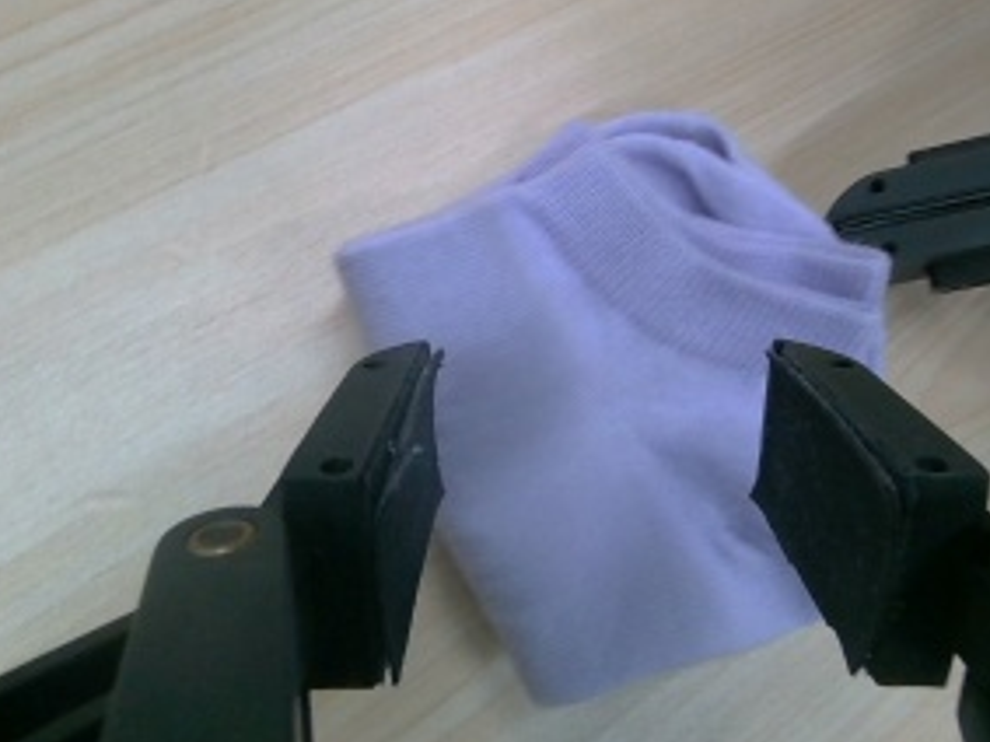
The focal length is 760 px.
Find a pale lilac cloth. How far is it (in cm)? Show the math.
Location: (603, 285)
Edge pixels: (562, 133), (758, 643)
Apparent size = sqrt((758 - 562)^2 + (643 - 133)^2) = 546 px
True size: about 9.8 cm
Depth = focal length * true size / apparent size = 760 * 9.8 / 546 = 13.6 cm
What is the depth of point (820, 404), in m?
0.08
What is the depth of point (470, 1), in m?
0.16
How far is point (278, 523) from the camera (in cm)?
6.8
